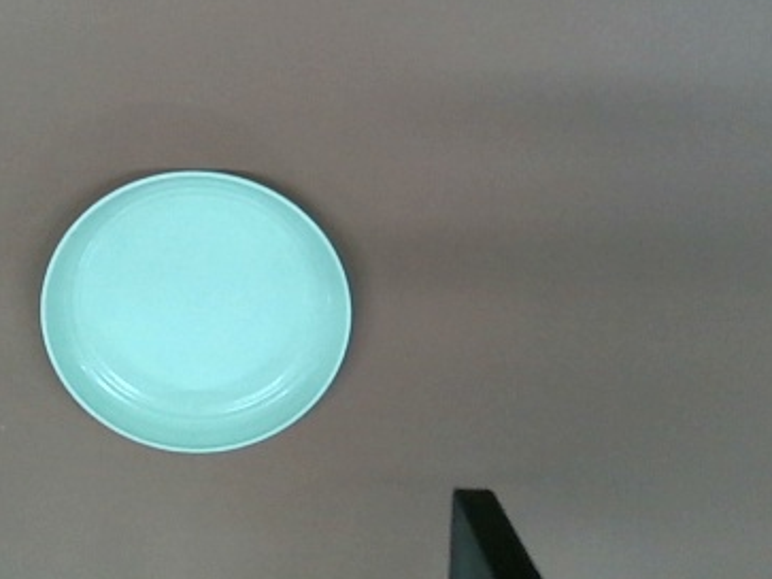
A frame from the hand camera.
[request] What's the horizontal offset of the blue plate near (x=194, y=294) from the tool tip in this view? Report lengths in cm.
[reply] 3.8 to the left
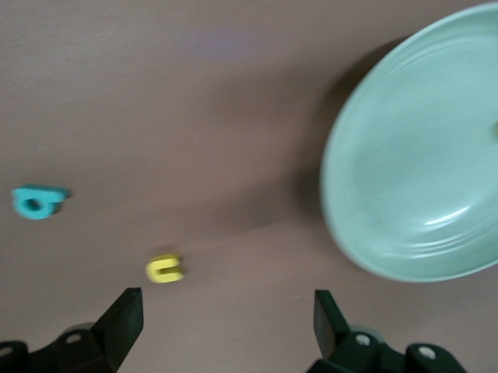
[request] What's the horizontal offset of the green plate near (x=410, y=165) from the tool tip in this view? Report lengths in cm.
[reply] 13.3 to the right
